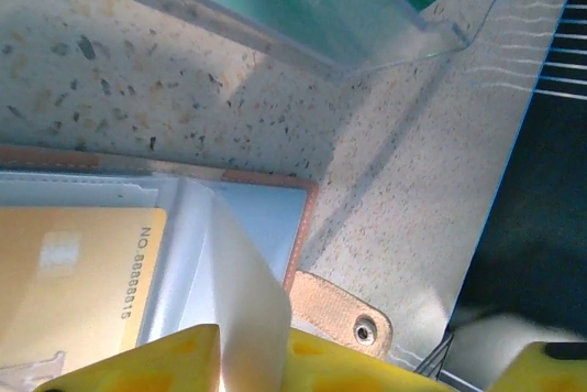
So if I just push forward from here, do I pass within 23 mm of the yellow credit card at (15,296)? no
